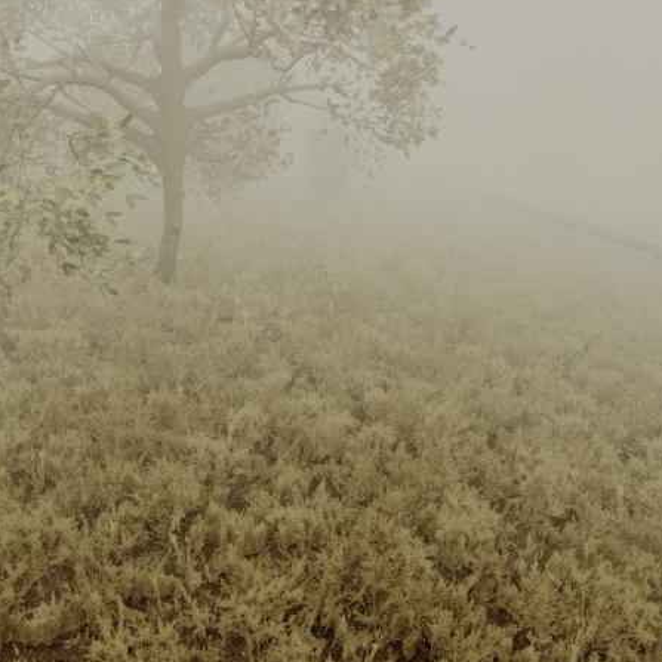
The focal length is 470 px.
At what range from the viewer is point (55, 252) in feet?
18.6

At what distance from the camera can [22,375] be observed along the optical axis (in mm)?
6049

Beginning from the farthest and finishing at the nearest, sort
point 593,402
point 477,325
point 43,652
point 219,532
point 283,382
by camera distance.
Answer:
point 477,325
point 593,402
point 283,382
point 219,532
point 43,652

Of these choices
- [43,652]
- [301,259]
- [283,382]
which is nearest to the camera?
[43,652]

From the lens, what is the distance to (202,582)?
13.7ft

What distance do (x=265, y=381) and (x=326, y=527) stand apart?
2.47 meters

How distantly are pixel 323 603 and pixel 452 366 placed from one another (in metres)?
4.43

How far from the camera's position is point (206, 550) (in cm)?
448

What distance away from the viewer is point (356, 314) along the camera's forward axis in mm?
9498

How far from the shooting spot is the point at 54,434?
5.41 m

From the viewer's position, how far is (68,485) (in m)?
4.28

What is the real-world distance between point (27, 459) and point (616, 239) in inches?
941

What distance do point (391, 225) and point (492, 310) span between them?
32.8 ft

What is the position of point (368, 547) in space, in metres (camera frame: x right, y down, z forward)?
(0.32, 1.86, 4.30)

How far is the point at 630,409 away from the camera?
7168mm

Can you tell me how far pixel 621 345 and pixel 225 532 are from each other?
945 cm

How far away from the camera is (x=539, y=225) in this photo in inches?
948

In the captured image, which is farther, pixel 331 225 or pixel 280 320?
pixel 331 225

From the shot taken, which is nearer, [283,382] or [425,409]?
[425,409]

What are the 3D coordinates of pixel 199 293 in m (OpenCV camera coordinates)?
(-2.46, -0.72, 8.75)

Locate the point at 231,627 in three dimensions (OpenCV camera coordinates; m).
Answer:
(-0.74, 2.17, 3.68)

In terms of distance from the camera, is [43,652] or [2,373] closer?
[43,652]
